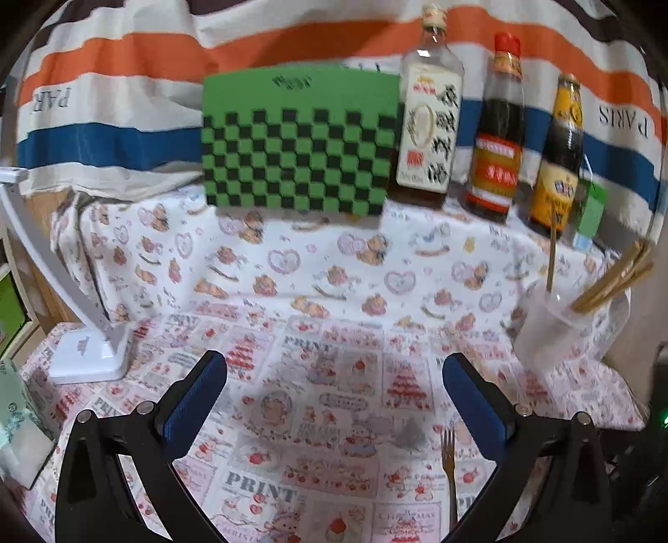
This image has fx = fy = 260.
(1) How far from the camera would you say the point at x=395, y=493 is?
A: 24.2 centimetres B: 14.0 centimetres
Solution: B
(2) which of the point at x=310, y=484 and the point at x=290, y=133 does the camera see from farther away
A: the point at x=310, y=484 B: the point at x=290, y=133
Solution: B
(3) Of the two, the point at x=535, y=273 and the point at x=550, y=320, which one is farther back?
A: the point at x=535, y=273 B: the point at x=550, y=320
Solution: A
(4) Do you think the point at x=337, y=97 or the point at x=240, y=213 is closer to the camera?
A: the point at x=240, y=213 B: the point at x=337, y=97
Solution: B
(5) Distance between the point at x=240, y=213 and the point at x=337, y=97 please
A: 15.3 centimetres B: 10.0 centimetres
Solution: A
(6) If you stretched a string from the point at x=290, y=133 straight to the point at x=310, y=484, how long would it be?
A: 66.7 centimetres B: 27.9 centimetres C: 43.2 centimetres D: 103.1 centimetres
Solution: B
